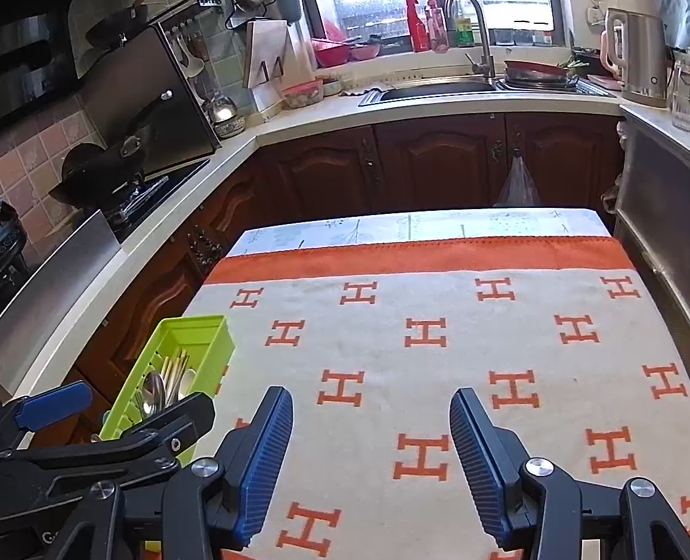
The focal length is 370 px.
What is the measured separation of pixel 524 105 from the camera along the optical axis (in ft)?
2.683

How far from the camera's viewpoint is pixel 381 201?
109.4cm

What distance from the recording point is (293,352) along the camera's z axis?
42.7 centimetres

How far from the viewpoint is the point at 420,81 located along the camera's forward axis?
1.279m

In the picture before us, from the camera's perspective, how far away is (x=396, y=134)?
962 millimetres

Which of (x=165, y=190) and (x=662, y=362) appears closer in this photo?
(x=662, y=362)

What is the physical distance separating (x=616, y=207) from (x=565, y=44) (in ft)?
2.730

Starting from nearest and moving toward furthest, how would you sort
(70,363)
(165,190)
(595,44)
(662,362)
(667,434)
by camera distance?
(667,434) < (662,362) < (70,363) < (165,190) < (595,44)

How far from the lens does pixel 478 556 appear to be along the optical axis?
204 millimetres

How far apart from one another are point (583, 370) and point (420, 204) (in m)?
0.837

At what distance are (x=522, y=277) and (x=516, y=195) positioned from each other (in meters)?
0.635

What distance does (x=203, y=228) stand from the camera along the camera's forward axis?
0.807m

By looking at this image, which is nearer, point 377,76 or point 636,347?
point 636,347

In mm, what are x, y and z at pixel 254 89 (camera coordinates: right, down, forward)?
(-318, -663, 1116)

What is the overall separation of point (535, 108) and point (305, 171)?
69.6cm

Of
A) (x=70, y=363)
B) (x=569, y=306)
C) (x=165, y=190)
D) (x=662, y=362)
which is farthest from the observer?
(x=165, y=190)

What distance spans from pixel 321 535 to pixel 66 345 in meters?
0.443

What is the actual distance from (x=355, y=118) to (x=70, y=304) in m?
0.826

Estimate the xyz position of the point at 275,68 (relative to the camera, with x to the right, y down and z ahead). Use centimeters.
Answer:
(-26.7, -78.9, 117.9)

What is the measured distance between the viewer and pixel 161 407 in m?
0.366

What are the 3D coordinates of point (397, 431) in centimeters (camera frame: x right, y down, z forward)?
(4.7, 14.0, 31.5)

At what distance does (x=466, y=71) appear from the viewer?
1.232 m

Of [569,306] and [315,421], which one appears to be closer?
[315,421]
